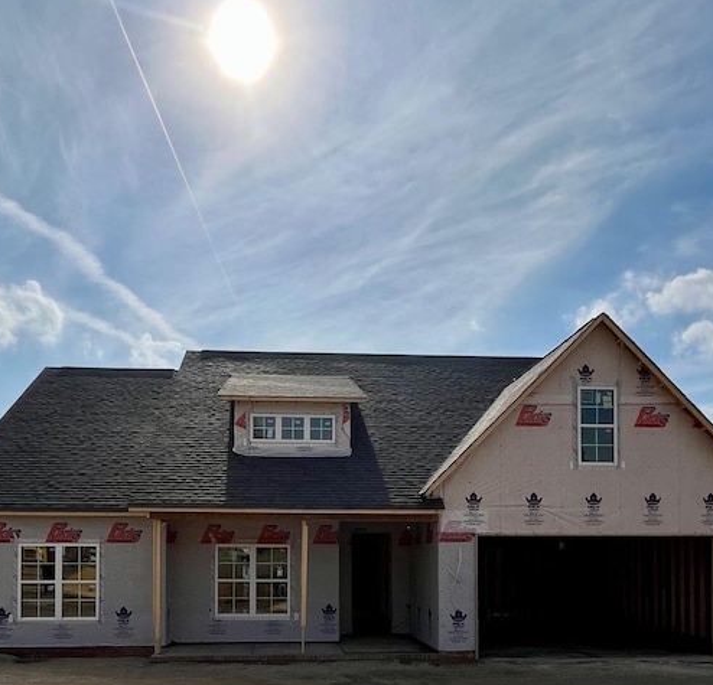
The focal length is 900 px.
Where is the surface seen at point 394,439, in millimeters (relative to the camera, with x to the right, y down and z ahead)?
(803, 2043, 18861)

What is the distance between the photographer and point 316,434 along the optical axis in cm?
1836

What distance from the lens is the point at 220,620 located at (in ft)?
56.3

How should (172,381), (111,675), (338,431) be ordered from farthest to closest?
(172,381) → (338,431) → (111,675)

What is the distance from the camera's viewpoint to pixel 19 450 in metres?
18.0

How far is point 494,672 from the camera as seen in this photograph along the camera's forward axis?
1506cm

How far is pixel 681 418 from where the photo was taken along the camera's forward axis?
1668cm

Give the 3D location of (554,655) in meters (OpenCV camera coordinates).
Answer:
(3.75, 5.93, 16.93)

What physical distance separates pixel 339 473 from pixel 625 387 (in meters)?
5.61

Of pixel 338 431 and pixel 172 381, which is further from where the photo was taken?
pixel 172 381

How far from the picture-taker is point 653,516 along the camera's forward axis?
16.5m

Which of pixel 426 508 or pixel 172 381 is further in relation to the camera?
pixel 172 381

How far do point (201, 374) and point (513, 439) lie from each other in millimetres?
8446

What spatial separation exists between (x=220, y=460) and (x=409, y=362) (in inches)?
276

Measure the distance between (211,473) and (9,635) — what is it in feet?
15.5

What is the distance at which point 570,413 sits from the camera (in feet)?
54.3

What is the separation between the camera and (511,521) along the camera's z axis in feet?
53.1

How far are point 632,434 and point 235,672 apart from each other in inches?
324

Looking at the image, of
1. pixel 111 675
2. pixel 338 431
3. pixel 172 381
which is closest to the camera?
pixel 111 675

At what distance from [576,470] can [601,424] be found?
97cm

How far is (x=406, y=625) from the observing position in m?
18.8

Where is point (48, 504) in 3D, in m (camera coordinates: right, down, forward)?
(-5.69, 2.99, 16.38)

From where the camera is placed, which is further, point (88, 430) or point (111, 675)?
point (88, 430)
